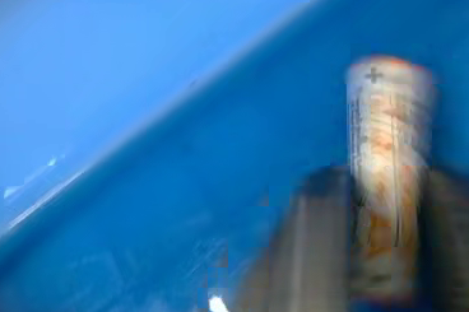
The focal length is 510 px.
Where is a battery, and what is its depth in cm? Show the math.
Pixel: (388, 153)
Endpoints: (390, 56), (390, 301)
Apparent size = 301 - 56 = 245 px
True size ~ 4.9 cm
Depth = focal length * true size / apparent size = 510 * 4.9 / 245 = 10.2 cm
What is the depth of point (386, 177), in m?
0.093
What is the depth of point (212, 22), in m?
0.113
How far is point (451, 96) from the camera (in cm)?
11.4
